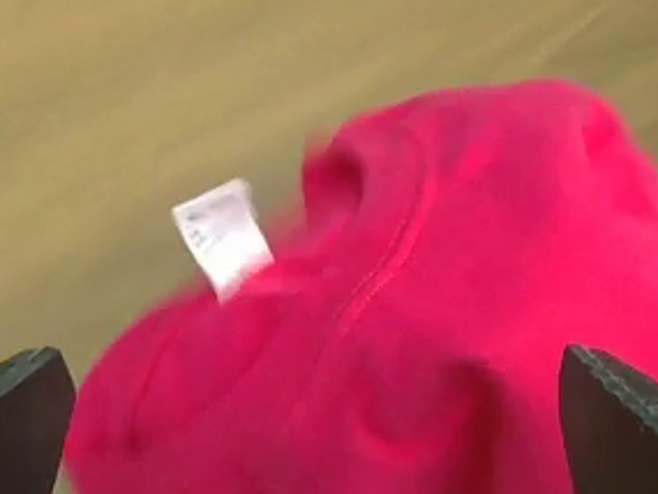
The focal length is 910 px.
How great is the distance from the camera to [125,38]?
1.573 feet

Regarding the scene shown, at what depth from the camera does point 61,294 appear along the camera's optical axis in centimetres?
42.0

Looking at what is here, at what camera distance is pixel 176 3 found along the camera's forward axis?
49.6cm

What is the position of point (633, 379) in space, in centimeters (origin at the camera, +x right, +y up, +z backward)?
(4.2, -1.8, -12.3)

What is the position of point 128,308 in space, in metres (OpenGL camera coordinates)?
(-0.094, -0.029, -0.426)

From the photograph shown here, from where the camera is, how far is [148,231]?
442 mm

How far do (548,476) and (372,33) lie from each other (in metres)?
0.30

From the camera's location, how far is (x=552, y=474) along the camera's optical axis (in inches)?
11.77

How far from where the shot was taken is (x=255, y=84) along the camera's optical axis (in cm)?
49.0

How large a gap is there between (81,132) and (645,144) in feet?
1.09

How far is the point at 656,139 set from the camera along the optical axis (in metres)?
0.56

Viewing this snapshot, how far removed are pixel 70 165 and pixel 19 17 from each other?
8.7cm

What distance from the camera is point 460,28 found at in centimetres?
54.4

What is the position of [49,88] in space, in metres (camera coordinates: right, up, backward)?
(-0.140, 0.079, -0.456)

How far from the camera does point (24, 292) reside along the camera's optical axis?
1.363 ft

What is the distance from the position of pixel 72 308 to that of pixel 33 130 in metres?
0.09
